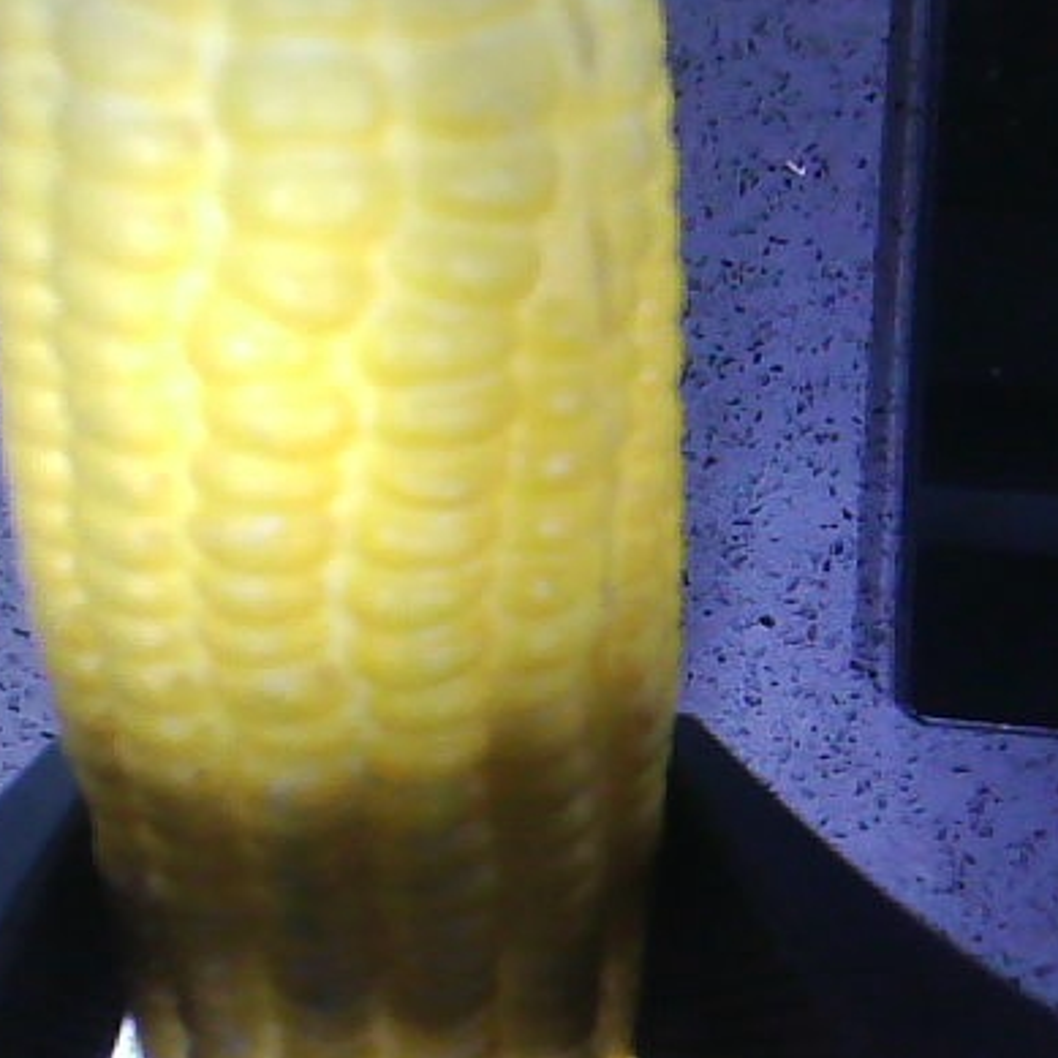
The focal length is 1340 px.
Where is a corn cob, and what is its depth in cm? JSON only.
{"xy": [330, 178], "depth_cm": 6.8}
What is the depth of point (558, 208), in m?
0.072
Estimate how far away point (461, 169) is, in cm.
6.9
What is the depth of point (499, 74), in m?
0.068
